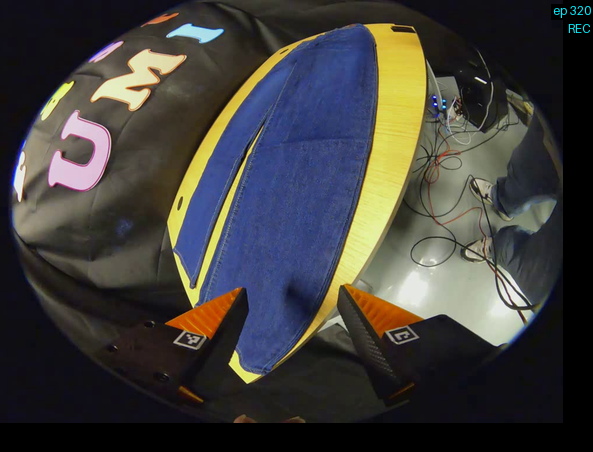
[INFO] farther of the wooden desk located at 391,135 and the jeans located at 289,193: the jeans
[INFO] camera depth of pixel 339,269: 151 millimetres
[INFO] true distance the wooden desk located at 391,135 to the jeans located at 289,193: 136 millimetres
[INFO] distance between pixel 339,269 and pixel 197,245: 325 millimetres
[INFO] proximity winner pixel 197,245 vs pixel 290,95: pixel 290,95
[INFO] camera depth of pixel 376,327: 75 millimetres
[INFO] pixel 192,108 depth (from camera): 591 millimetres
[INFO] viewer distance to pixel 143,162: 554 millimetres
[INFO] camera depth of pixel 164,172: 642 millimetres
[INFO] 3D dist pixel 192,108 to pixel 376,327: 857 millimetres
